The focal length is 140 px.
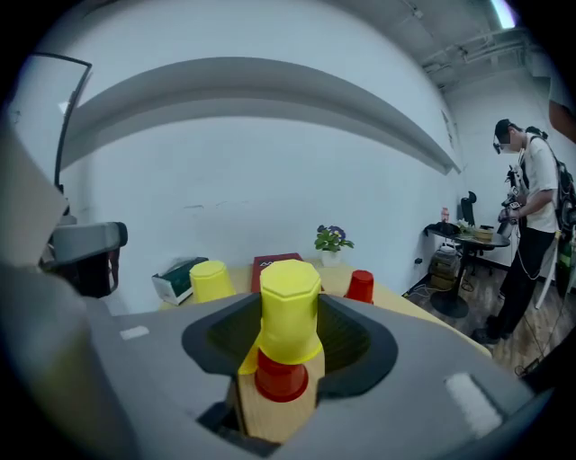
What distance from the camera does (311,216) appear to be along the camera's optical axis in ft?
1.886

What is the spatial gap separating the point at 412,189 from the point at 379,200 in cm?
48.3

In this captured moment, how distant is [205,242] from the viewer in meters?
0.456

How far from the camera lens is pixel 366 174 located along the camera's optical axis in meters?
0.649

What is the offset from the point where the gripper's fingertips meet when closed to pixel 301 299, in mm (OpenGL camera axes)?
(16, -1, 12)

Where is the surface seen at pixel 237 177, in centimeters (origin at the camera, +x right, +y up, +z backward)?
(-19.4, 18.6, -46.3)

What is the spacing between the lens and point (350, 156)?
23.74 inches

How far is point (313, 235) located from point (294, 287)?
19.70 inches

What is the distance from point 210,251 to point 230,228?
4.67 inches

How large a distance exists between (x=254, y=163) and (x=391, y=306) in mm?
609

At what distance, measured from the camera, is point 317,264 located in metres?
0.500

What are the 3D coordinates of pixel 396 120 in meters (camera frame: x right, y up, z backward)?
(0.676, 0.682, -0.589)

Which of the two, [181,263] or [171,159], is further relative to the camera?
[171,159]

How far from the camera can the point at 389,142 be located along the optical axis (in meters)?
0.693

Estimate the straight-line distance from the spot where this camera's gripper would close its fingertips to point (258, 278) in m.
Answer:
0.272

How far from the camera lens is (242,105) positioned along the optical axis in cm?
41.7

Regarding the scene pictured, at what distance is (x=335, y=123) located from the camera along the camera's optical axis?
554 millimetres

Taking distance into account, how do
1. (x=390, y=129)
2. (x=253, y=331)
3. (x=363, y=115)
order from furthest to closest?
(x=390, y=129)
(x=363, y=115)
(x=253, y=331)

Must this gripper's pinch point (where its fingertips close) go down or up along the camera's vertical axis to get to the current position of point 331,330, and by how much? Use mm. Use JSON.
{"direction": "down", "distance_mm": 21}

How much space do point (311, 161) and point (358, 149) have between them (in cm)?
30.7

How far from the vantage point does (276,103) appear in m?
0.457

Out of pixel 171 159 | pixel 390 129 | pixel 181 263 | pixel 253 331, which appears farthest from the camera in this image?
pixel 390 129

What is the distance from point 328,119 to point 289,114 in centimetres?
20.5

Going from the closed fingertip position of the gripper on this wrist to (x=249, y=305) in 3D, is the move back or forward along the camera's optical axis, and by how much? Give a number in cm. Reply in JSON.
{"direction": "back", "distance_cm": 1.8}

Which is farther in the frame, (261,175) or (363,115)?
(363,115)

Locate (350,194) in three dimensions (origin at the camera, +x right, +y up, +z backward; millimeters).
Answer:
(299, 165, -628)

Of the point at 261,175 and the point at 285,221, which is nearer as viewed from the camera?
the point at 261,175
